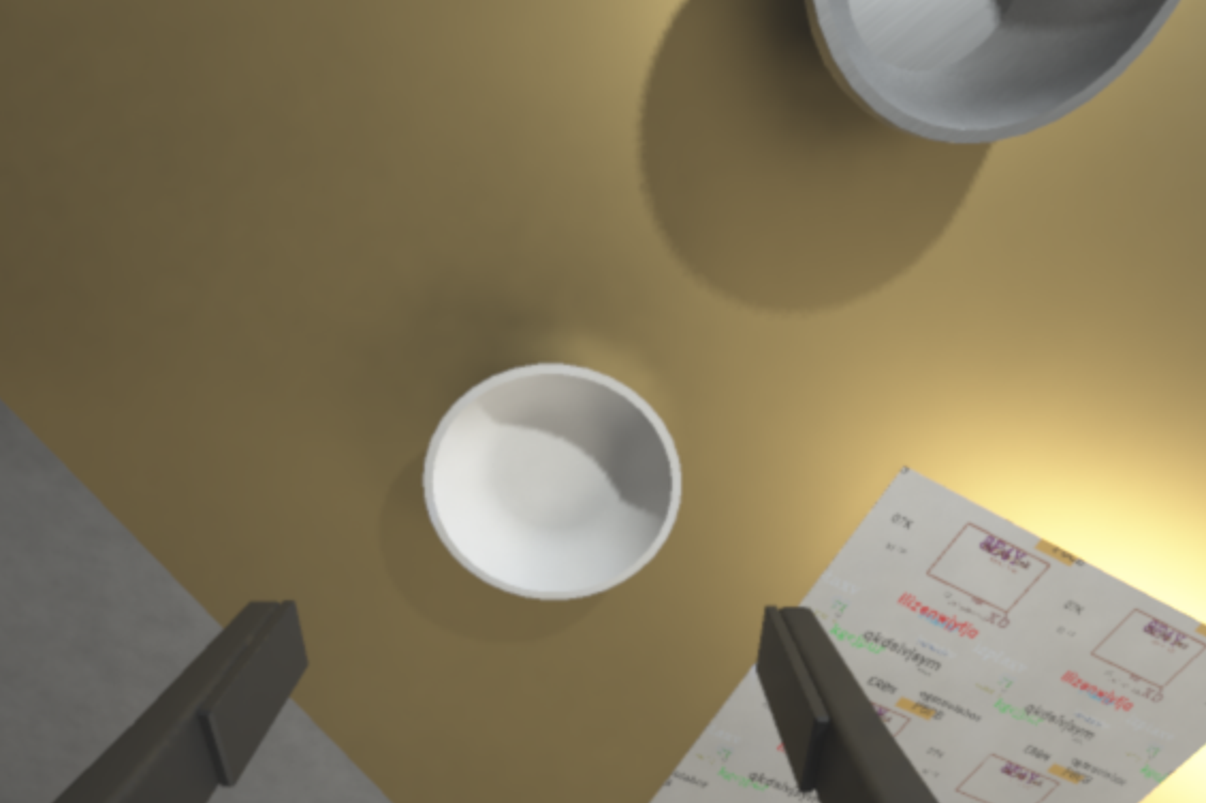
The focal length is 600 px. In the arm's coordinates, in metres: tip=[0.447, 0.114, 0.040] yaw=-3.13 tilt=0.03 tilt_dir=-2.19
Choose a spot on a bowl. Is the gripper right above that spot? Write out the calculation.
Bowl: pixel (551, 481)
Where the gripper would land: (552, 446)
Gap right in the image: about 0.000 m
Gap up in the image: about -0.013 m
Image right, in the arm's axes = (cos(yaw), sin(yaw)) = (cos(-3.13), sin(-3.13)) = (-1.000, -0.012)
Image up, in the arm's axes = (-sin(yaw), cos(yaw)) = (0.012, -1.000)
Move = gap right * image right + gap up * image up = 0.000 * (-1.000, -0.012) + (-0.013) * (0.012, -1.000) = (0.000, 0.013) m
Target = tip + move = (0.447, 0.114) + (0.000, 0.013) = (0.447, 0.127) m
Length of the move = sqrt(0.000^2 + 0.013^2) = 0.013 m
Lined up (within 0.02 m)? 0.013 < 0.02, so yes
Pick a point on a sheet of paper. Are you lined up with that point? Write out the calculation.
Sheet of paper: pixel (976, 699)
Where the gripper would land: (552, 446)
Gap right in the image: about 0.183 m
Gap up in the image: about -0.118 m
Image right, in the arm's axes = (cos(yaw), sin(yaw)) = (cos(-3.13), sin(-3.13)) = (-1.000, -0.012)
Image up, in the arm's axes = (-sin(yaw), cos(yaw)) = (0.012, -1.000)
Move = gap right * image right + gap up * image up = 0.183 * (-1.000, -0.012) + (-0.118) * (0.012, -1.000) = (-0.184, 0.116) m
Target = tip + move = (0.447, 0.114) + (-0.184, 0.116) = (0.263, 0.230) m
Length of the move = sqrt((-0.184)^2 + 0.116^2) = 0.218 m
Lined up (within 0.02 m)? 0.218 >= 0.02, so no
